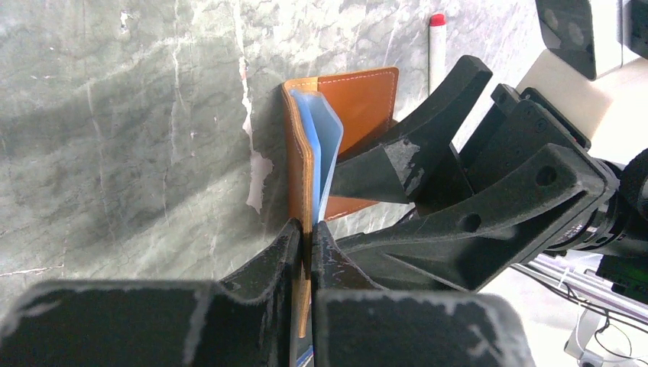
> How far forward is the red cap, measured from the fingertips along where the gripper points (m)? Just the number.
0.201
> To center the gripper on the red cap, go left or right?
right
